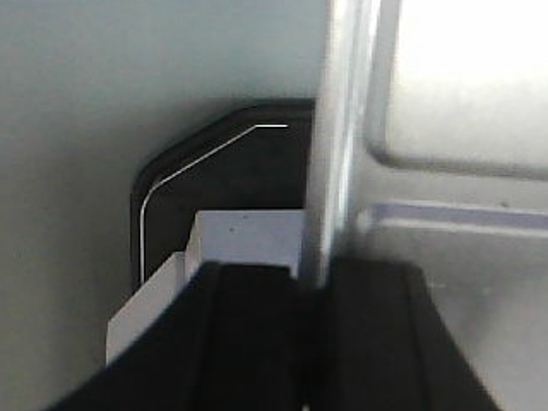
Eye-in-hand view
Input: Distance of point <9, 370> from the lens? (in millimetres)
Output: Close to 1033 millimetres.
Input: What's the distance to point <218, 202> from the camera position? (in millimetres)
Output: It's about 962 millimetres away.
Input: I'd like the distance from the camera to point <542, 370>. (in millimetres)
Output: Somewhere near 151 millimetres.
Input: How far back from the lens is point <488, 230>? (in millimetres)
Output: It's 140 millimetres away.
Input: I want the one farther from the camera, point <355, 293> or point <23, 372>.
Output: Point <23, 372> is more distant.
